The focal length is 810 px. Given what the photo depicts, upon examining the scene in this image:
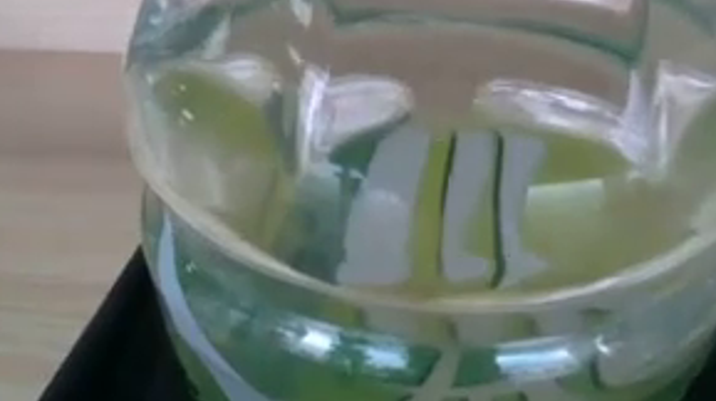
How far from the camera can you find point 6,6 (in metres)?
0.533

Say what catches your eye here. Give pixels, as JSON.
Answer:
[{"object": "clear bottle", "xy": [444, 154]}]

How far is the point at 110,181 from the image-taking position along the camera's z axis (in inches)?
15.57

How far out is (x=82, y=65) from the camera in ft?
1.696

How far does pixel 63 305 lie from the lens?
0.320m

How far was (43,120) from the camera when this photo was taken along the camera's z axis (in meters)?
0.456

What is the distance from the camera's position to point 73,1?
1.712ft

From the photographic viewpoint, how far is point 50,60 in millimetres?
528
